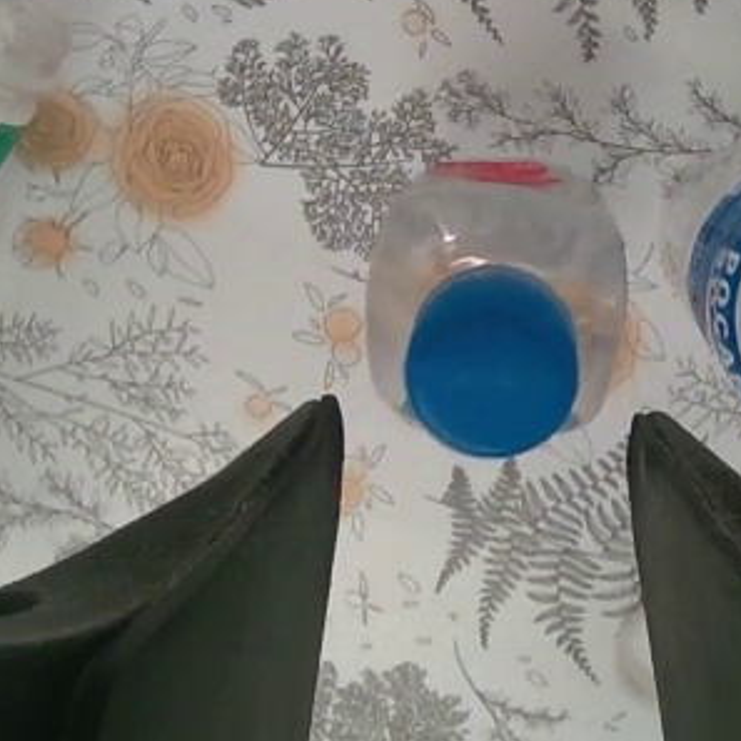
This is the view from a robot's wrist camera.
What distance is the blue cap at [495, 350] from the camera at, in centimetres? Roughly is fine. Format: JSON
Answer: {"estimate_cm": 15}
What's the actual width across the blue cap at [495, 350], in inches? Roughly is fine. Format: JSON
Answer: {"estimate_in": 1}
